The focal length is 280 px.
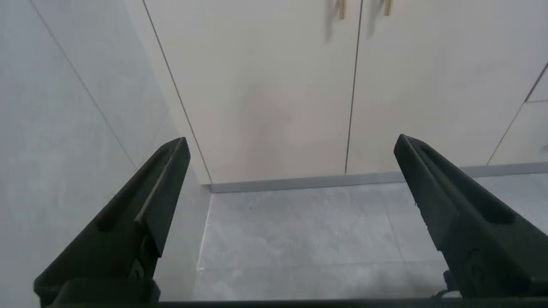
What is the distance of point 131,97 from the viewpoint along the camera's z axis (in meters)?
0.511

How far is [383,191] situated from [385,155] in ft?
0.623

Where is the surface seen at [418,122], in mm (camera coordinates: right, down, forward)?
(367, -87, 703)

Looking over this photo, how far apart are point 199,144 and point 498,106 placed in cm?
75.2

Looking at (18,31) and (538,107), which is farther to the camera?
(538,107)

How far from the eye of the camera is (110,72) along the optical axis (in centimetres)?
45.7

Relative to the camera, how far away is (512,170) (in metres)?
0.903

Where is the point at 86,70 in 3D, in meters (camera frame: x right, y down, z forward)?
(-0.273, -0.128, 0.409)

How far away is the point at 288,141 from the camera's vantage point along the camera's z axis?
2.444ft

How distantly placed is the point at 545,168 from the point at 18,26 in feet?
4.302

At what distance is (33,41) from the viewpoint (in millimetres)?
328

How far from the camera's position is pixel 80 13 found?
398 mm

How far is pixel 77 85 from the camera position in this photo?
0.388m

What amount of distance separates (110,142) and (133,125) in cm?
7.3

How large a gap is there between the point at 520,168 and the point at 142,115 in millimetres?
1117

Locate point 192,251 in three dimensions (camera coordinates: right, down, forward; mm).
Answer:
(-221, 260, 768)

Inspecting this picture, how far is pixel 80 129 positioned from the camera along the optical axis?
390 millimetres

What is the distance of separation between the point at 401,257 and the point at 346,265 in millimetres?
153

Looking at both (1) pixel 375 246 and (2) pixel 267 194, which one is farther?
(2) pixel 267 194

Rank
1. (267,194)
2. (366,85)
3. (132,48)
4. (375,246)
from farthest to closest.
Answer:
(267,194) > (375,246) > (366,85) > (132,48)

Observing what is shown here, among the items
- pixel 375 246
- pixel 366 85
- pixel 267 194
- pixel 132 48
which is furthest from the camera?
pixel 267 194

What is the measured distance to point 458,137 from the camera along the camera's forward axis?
737mm

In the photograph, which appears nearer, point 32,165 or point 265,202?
point 32,165
